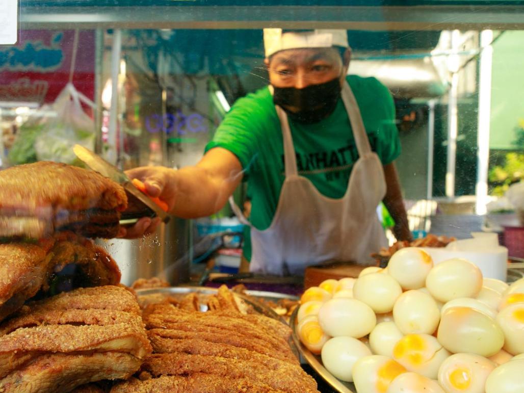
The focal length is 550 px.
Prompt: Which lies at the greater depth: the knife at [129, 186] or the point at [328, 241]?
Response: point at [328, 241]

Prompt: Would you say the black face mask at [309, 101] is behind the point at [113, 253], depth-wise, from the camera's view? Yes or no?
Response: yes

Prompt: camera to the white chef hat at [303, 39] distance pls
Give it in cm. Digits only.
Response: 122.5

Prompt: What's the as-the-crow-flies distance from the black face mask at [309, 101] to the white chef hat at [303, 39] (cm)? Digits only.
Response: 15.0

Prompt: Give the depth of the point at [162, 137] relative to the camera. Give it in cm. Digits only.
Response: 149.6

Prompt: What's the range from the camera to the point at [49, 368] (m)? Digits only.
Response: 0.822

